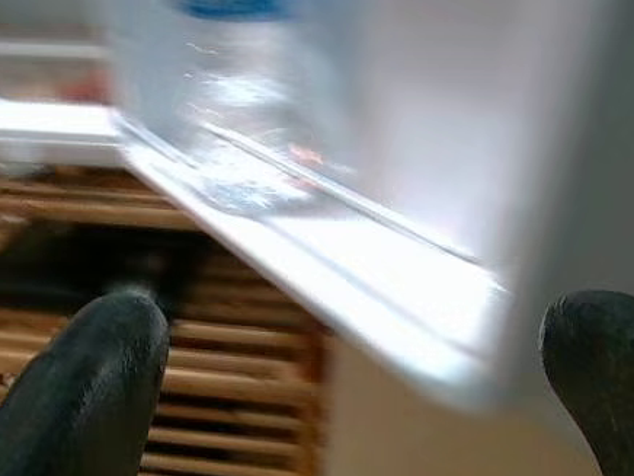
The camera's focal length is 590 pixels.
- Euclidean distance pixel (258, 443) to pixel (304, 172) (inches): 22.0
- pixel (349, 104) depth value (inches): 11.5
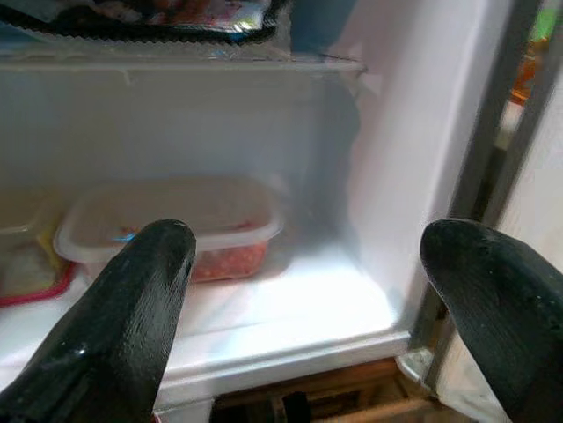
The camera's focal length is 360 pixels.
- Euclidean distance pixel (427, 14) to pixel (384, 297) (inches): 8.5
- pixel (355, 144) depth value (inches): 12.9
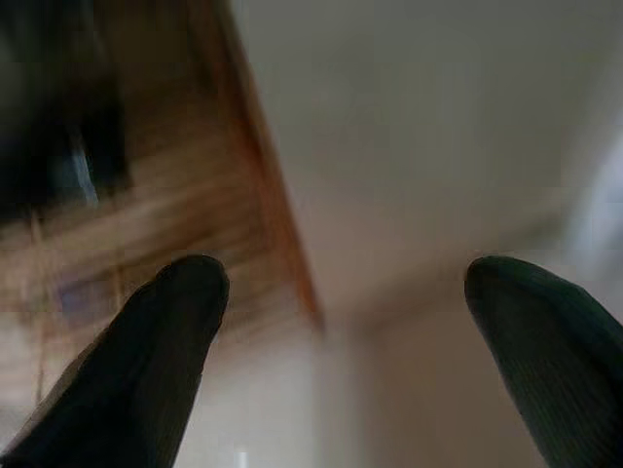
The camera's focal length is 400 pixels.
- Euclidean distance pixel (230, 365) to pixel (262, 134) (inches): 23.7
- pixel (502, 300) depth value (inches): 3.4
